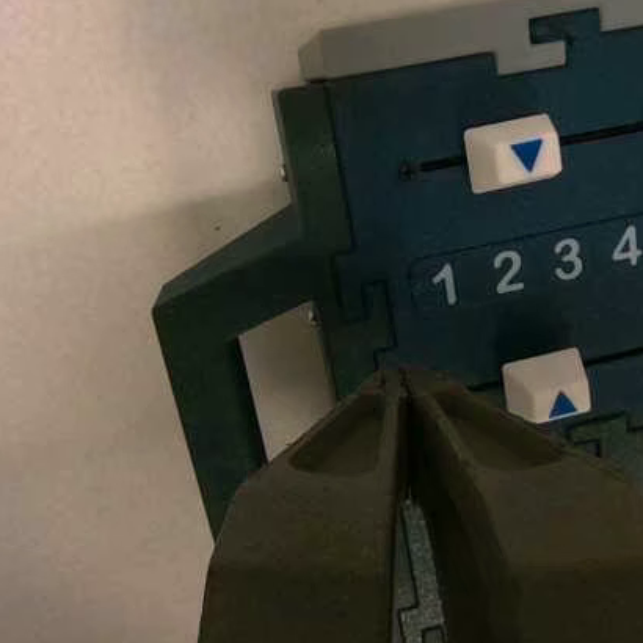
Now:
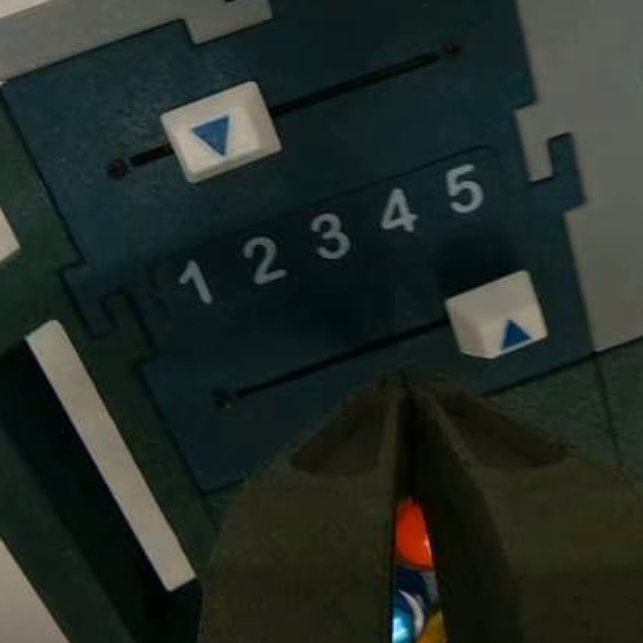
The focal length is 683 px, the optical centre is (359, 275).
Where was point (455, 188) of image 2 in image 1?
out of view
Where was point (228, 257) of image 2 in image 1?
[479, 265]
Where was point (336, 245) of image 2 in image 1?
[571, 268]
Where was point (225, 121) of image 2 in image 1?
[538, 143]
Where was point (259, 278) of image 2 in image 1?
[500, 287]
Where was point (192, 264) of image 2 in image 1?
[447, 266]
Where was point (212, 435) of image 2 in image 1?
hidden
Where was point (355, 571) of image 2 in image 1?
on the gripper
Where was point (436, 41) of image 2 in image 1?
out of view
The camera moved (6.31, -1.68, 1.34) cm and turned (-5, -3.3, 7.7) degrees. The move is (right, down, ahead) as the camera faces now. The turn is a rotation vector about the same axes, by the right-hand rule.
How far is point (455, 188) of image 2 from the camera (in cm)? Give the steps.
Match in image 1: out of view, so can't triangulate
Depth by eye: about 14.4 cm
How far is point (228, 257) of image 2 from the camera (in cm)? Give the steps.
Match in image 1: (479, 265)
Lens distortion: small
With the camera's turn undone = (479, 265) rotated by (5, 3.3, -7.7) degrees = (514, 186)
Parallax in x = 514 - 228 = 286 px
Pixels from centre = 514 - 359 = 155 px
Depth = (focal length * move right - pixels from centre * move ahead) / parallax = (683 * 6.31 - 155 * 1.34) / 286 = (4309.73 - 207.7) / 286 = 4102.03 / 286 = 14.3 cm
